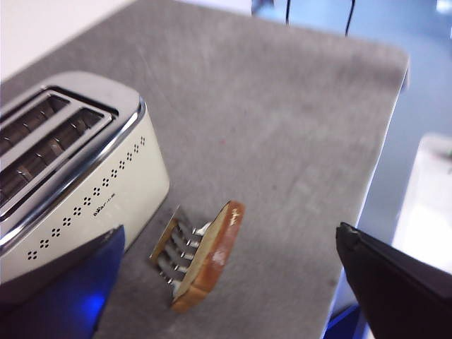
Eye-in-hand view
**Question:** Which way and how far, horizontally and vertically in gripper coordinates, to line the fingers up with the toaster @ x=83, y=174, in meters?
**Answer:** left 0.142 m, down 0.042 m

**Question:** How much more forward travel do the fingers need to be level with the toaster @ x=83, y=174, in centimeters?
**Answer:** 17.5 cm

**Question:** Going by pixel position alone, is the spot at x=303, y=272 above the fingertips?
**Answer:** no

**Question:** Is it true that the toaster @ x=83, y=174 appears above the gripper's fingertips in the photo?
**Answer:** yes

